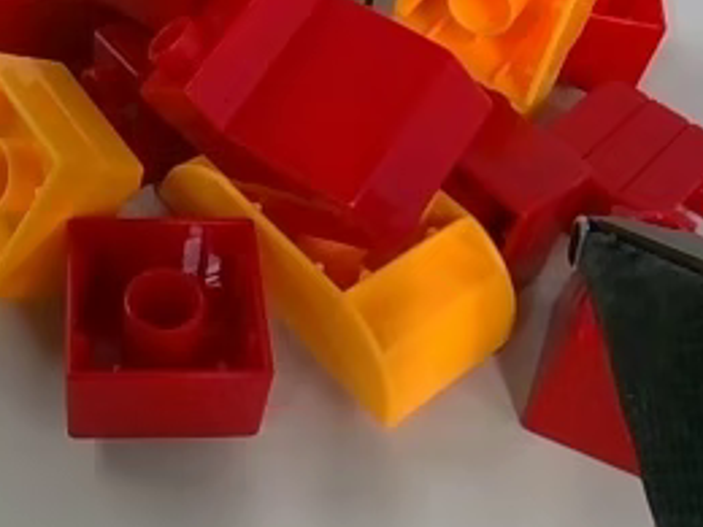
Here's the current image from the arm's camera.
- Is it the case that the spot at pixel column 144, row 358 is closer to the camera than the spot at pixel column 520, row 1?
- Yes.
- Let me check the distance from the spot at pixel column 58, row 33 to the spot at pixel column 204, row 141. Measure in inches. Reply in plain English.
- The straight-line distance between the spot at pixel column 58, row 33 and the spot at pixel column 204, row 141 is 2.0 inches.
- Kindly provide the distance between the tilted red brick at column 325, row 93 and the spot at pixel column 520, row 1. Measure in inches. Reply in plain English.
- A string stretched from the tilted red brick at column 325, row 93 to the spot at pixel column 520, row 1 would measure 2.2 inches.
- Quick sanity check: the tilted red brick at column 325, row 93 more than 3 inches out from the camera?
- Yes.
- what depth is the spot at pixel column 58, row 33 at
Measure in inches. Reply in plain English.
- Measured from the camera, the spot at pixel column 58, row 33 is 7.7 inches away.
